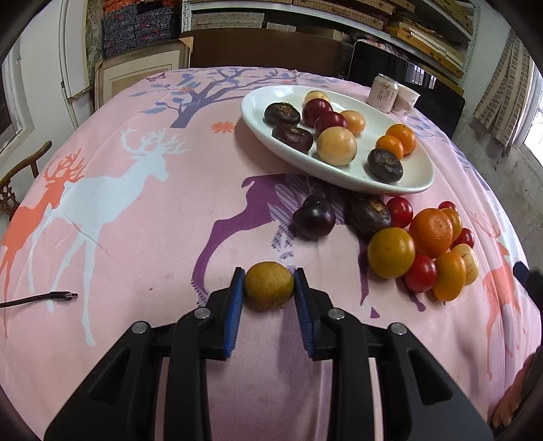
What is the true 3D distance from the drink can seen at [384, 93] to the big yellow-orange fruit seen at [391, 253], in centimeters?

Around 44.2 centimeters, point to point.

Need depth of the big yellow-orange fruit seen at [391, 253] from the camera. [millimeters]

Somewhere near 119 millimeters.

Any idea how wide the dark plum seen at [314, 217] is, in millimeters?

28 millimeters, roughly.

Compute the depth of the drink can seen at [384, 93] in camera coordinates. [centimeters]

That's 36.0 centimeters.

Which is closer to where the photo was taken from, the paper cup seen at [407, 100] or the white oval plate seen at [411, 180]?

The white oval plate, it seems.

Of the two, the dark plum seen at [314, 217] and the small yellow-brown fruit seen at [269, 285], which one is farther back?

Looks like the dark plum.

